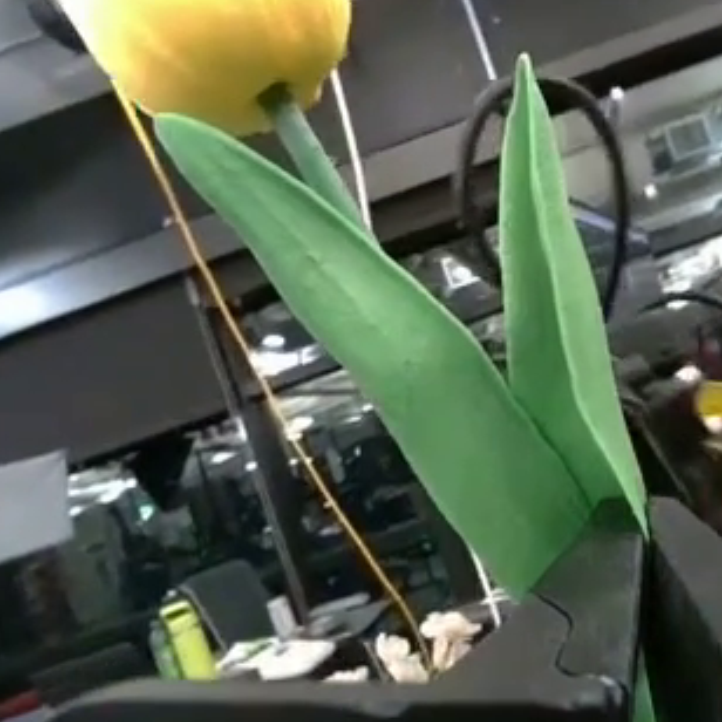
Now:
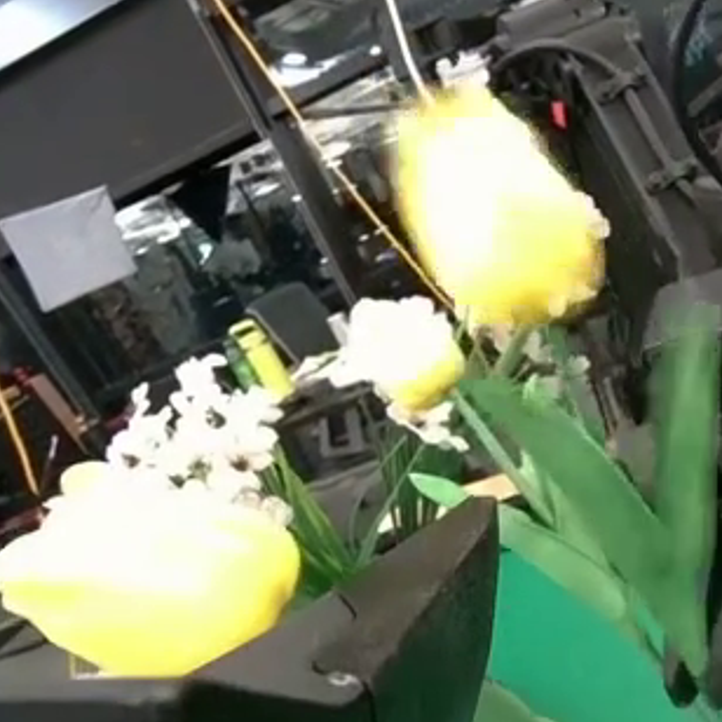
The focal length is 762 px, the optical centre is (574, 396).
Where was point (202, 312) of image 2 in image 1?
[127, 579]
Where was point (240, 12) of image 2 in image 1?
[235, 304]
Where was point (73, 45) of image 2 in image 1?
[71, 322]
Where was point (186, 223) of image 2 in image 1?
[132, 484]
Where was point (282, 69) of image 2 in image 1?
[262, 352]
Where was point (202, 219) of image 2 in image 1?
[150, 482]
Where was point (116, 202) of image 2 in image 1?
[70, 468]
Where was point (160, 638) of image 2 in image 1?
out of view
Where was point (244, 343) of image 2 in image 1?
[174, 626]
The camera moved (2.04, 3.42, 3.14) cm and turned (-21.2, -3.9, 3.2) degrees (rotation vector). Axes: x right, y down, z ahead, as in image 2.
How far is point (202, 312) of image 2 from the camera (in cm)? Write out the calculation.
Same point in image 1: (127, 579)
Lens distortion: small
Corrected for the turn = (127, 579) rotated by (21.2, 3.9, -3.2) degrees = (206, 314)
Parallax in x = 206 - 202 = 4 px, too small to triangulate
Estimated depth ≈ 320.4 cm
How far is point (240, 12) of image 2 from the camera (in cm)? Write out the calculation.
Same point in image 1: (235, 304)
Lens distortion: small
Corrected for the turn = (235, 304) rotated by (21.2, 3.9, -3.2) degrees = (247, 18)
Parallax in x = 247 - 240 = 7 px, too small to triangulate
Estimated depth ≈ 274.2 cm
